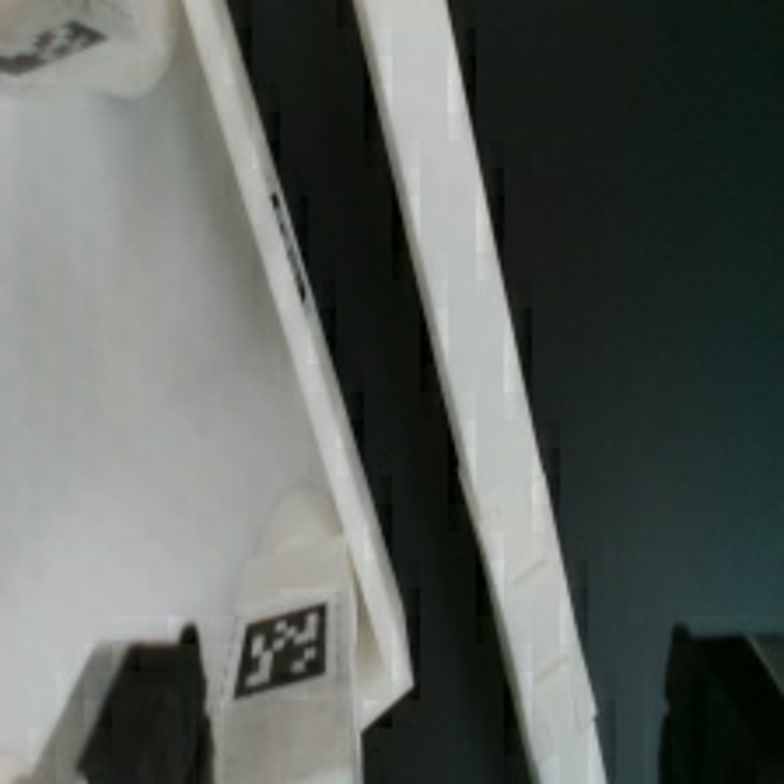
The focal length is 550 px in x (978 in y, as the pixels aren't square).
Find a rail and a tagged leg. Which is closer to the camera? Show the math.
Rail: pixel (491, 421), depth ≈ 16.4 cm
Tagged leg: pixel (299, 631), depth ≈ 13.5 cm
Comparison: 13.5 < 16.4
Closer: tagged leg
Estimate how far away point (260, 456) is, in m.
0.185
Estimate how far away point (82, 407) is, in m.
0.177
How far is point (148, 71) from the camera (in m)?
0.157
